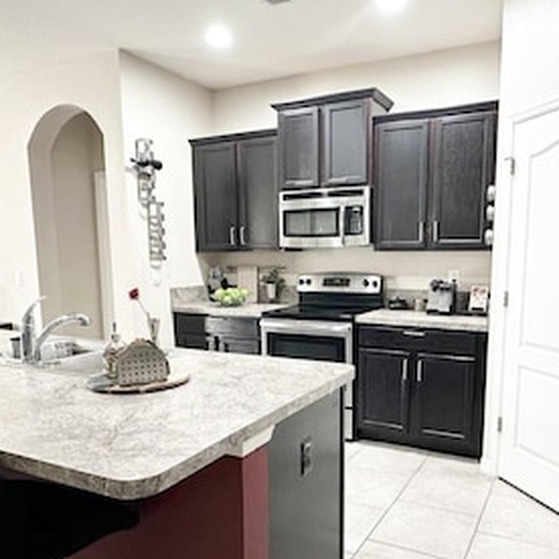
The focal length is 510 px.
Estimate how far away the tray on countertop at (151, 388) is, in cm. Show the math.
Edges: (88, 386), (188, 382)
Physical span ~ 34.1 cm
Span in the image = sqrt((188 - 88)**2 + (386 - 382)**2) = 100 px
Depth = focal length * physical span / span in the image = 510 * 34.1 / 100 = 173.9 cm
